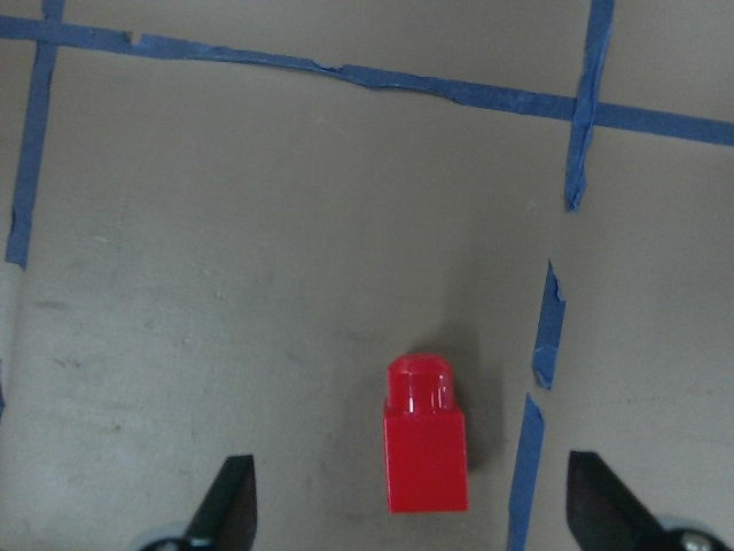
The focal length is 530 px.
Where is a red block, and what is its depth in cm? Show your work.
Location: (424, 449)
Opposite edges: (421, 353), (428, 512)
Size in the image = √((428 − 421)² + (512 − 353)²) = 159 px
True size ≈ 6.1 cm
Depth = focal length × true size / size in the image = 530 × 6.1 / 159 = 20.3 cm
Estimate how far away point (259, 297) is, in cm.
23.5
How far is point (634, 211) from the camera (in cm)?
22.7
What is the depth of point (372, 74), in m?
0.229
